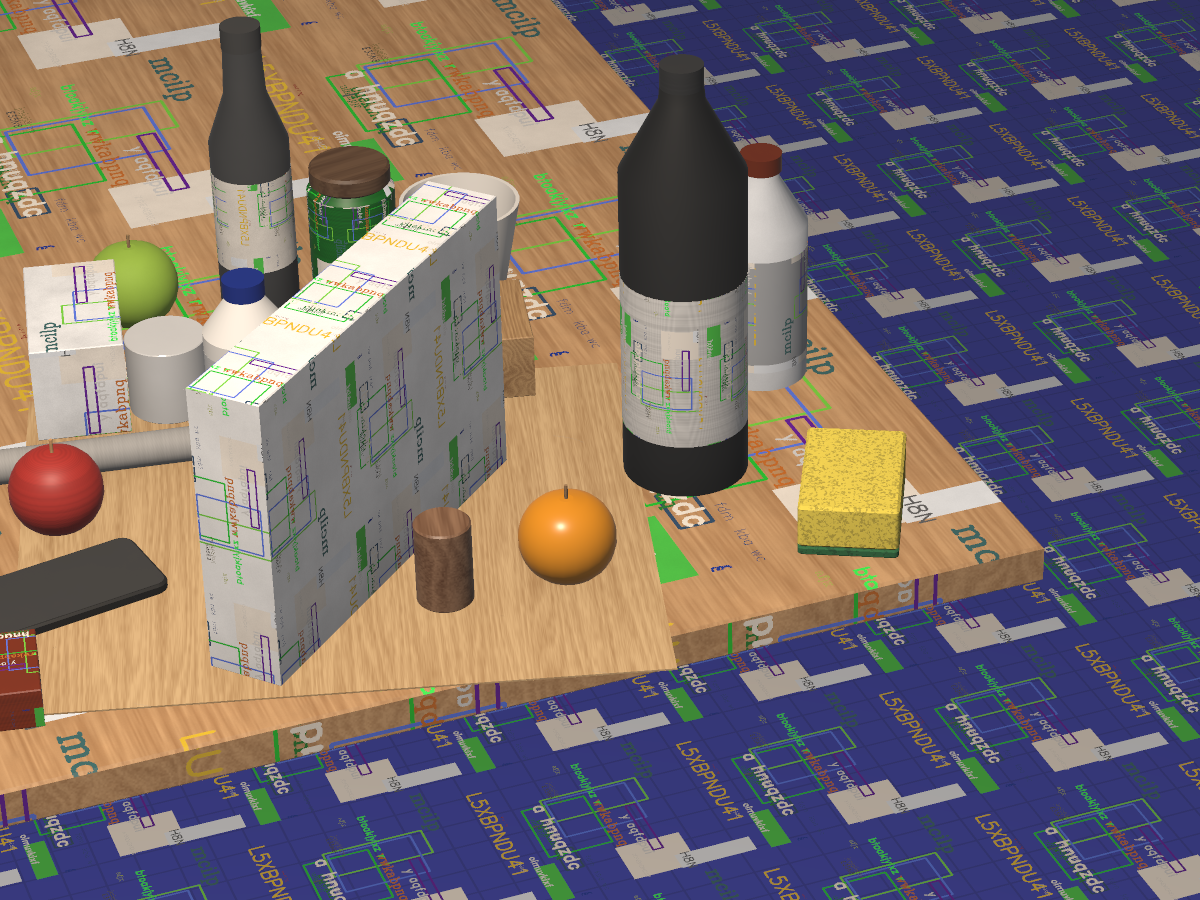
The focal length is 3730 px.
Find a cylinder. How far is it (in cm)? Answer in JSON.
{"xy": [443, 559], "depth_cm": 245.6}
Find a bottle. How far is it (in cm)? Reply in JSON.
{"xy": [683, 293], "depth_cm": 251.2}
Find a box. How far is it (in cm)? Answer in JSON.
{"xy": [347, 429], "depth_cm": 241.3}
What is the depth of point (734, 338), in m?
2.55
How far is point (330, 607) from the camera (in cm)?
244.8
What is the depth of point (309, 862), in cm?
371.1
